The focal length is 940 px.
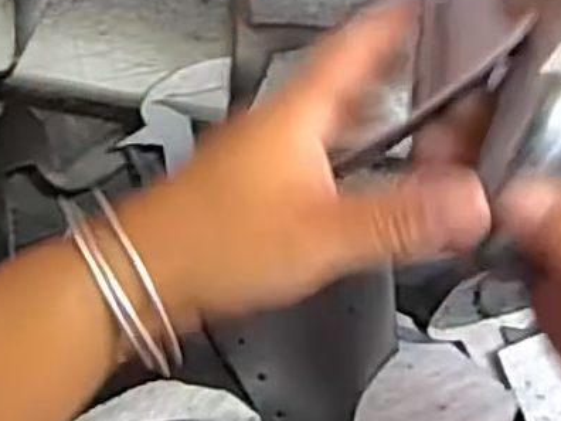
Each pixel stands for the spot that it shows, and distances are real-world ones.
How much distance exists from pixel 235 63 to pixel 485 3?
0.14m

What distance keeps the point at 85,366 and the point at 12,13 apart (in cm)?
18.2

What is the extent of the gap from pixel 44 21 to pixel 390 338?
0.23 meters

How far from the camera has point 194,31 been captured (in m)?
0.44

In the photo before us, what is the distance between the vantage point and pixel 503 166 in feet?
1.05

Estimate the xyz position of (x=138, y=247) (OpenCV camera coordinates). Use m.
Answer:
(-0.047, 0.012, 0.304)

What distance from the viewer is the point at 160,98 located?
437mm

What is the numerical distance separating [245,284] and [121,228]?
45 millimetres

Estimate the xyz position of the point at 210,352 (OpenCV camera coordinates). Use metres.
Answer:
(-0.034, 0.069, 0.455)

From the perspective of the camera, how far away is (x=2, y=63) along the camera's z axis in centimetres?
41.3

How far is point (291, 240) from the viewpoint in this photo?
0.30 metres

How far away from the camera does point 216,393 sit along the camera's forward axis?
0.42m

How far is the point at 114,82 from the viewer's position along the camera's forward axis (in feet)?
1.40

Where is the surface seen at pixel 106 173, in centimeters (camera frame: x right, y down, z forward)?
(-8.4, -1.8, 45.3)

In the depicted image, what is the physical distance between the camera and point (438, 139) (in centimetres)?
33.6

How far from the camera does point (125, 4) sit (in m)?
0.43
